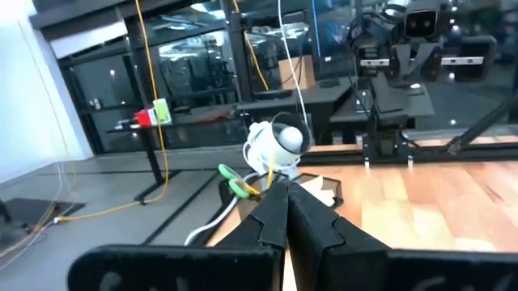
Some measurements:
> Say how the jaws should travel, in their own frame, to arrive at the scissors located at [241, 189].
0.044 m to the left, 0.154 m down, 0.283 m forward
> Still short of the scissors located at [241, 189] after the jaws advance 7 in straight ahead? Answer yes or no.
yes
